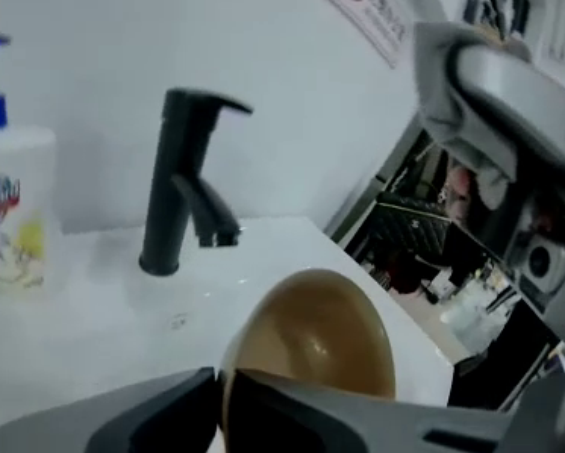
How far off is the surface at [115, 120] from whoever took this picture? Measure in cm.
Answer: ~19cm
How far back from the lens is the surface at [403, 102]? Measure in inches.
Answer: ~21in
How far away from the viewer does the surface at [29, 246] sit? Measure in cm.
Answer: ~10cm
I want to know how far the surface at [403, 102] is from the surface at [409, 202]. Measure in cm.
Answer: ~24cm
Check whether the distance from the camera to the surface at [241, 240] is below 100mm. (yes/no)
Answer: no
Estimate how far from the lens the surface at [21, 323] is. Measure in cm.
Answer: ~10cm
